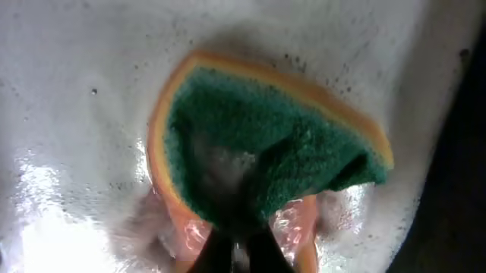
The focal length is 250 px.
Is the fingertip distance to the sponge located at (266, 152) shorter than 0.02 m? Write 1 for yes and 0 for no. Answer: 0
